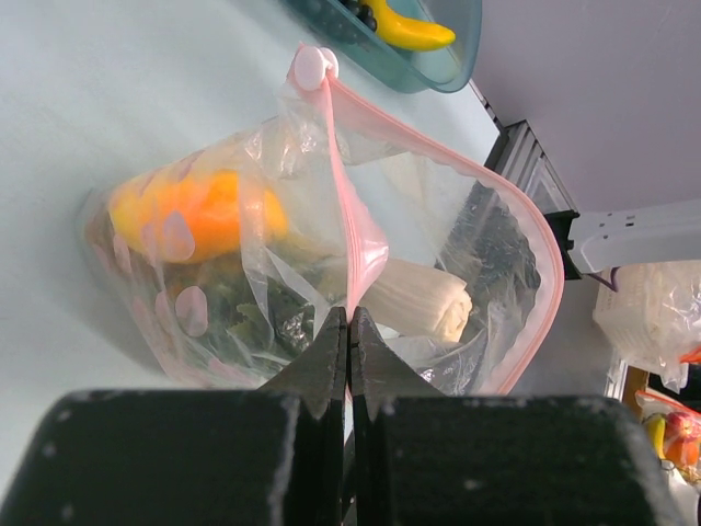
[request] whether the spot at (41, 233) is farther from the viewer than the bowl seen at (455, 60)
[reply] no
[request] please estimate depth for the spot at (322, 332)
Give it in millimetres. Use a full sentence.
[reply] The camera sees the spot at (322, 332) at a depth of 119 mm.
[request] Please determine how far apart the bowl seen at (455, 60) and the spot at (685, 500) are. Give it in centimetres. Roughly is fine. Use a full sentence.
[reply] The spot at (685, 500) lies at a distance from the bowl seen at (455, 60) of about 111 cm.
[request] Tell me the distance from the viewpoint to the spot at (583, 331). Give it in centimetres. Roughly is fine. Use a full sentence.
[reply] Looking through the camera, the spot at (583, 331) is about 84 cm away.
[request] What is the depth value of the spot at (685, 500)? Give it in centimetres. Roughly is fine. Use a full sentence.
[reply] Seen from the camera, the spot at (685, 500) lies at a depth of 98 cm.
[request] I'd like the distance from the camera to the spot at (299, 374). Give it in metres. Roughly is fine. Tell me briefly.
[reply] The spot at (299, 374) is at a depth of 0.09 m.
